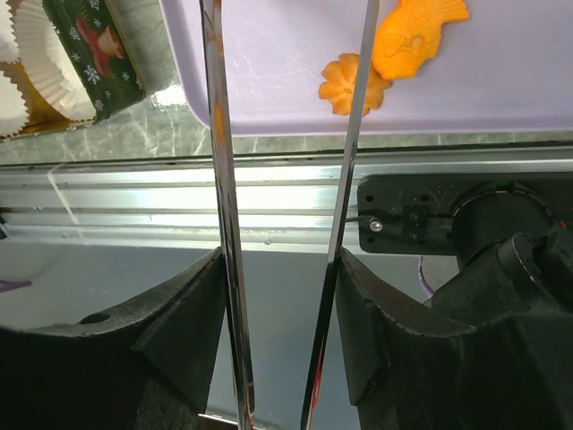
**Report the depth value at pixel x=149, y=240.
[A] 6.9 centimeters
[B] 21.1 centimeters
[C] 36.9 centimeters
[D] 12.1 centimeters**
[C]

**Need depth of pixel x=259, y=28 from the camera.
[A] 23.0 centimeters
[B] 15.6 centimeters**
[A]

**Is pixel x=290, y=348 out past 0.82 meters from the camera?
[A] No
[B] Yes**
[A]

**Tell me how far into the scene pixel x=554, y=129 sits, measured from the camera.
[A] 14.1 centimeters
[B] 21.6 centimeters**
[B]

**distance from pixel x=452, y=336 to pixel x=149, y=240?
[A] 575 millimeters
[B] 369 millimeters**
[B]

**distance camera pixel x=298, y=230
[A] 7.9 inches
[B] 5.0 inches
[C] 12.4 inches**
[C]

